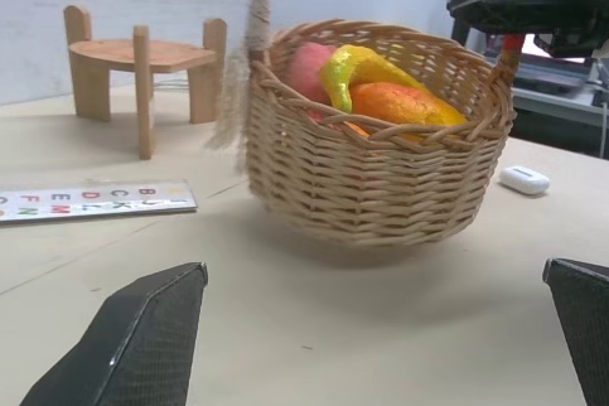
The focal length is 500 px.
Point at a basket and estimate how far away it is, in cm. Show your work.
Position in the image: (347, 188)
Endpoints: (245, 128), (505, 141)
Size in pixels = sqrt((505 - 245)**2 + (141 - 128)**2) = 260 px
Real size ~ 18.6 cm
Depth = focal length * real size / size in pixels = 500 * 18.6 / 260 = 35.8 cm
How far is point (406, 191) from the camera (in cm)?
33.0
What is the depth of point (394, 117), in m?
0.353
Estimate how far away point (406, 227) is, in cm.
35.0
